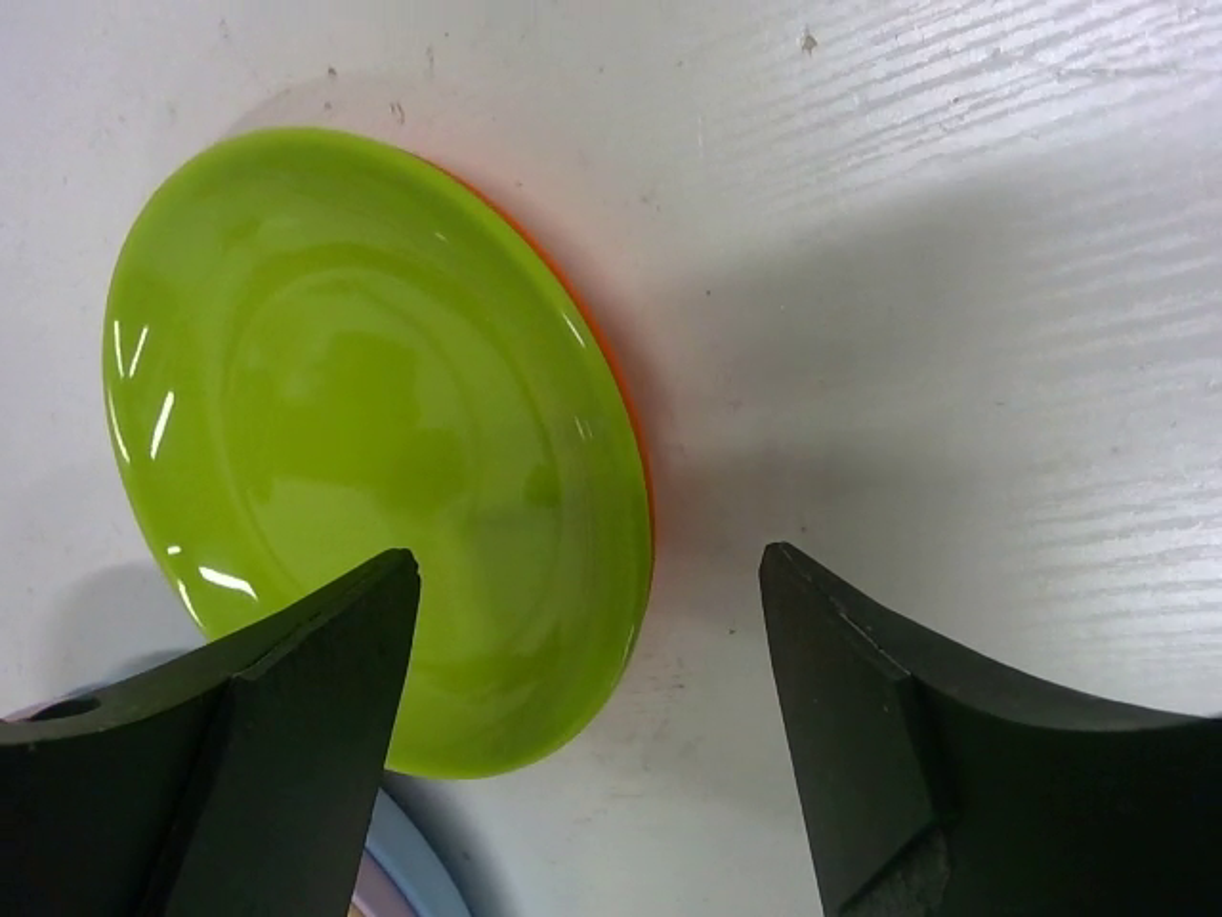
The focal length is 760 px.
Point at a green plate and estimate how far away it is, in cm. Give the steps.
Pixel: (350, 371)
Edges: (192, 160), (564, 741)
Apparent span = sqrt((564 - 192)**2 + (741 - 160)**2) = 690 px
Real span ~ 15.0 cm
Depth = focal length * real span / apparent span = 760 * 15.0 / 690 = 16.5 cm
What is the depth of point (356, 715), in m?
0.11
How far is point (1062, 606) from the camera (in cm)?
13.6
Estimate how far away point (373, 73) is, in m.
0.16
